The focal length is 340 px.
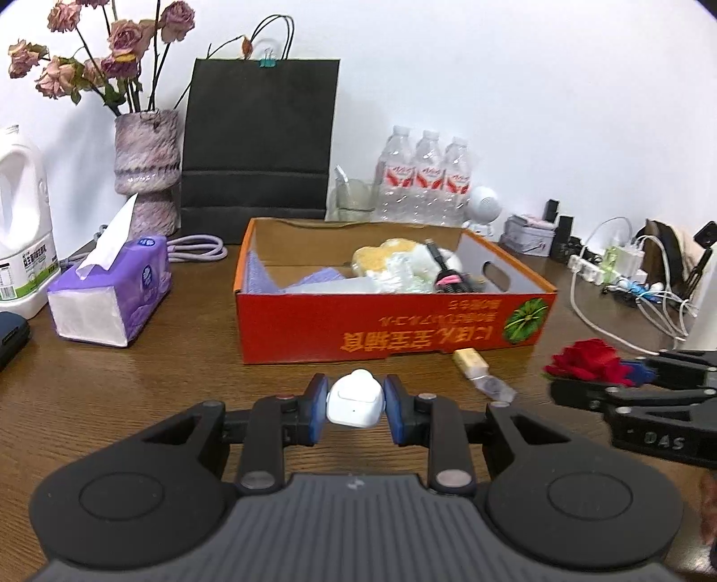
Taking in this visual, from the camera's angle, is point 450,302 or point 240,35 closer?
point 450,302

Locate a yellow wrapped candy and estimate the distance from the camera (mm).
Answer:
(471, 359), 302 mm

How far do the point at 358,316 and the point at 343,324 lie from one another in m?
0.014

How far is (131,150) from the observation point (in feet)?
1.419

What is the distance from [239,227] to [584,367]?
52.8 centimetres

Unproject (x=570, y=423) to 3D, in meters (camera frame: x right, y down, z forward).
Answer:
(0.193, 0.111, 0.244)

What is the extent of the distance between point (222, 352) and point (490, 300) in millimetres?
256

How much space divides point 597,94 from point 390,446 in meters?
0.983

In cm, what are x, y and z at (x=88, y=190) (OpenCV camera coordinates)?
(-60.4, -24.8, 54.2)

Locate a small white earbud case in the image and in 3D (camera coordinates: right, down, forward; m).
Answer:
(355,398), at (-0.001, 0.036, 0.119)

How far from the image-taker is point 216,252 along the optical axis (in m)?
0.484

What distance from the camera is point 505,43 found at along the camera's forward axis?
0.533 m

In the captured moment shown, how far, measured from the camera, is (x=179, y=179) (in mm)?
525

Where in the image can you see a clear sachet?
(493, 387)

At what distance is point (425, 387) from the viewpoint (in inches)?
11.03

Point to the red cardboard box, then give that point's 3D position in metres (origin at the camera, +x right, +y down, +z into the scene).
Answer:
(390, 329), at (0.029, 0.025, 0.290)

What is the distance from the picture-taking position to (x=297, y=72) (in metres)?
0.450

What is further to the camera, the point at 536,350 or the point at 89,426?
the point at 536,350

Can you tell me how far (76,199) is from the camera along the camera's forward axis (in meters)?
0.544

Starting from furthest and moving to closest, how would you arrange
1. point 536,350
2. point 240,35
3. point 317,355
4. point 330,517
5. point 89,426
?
point 240,35 → point 536,350 → point 317,355 → point 89,426 → point 330,517

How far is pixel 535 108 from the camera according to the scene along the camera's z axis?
617 millimetres

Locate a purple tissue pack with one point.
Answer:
(112, 295)
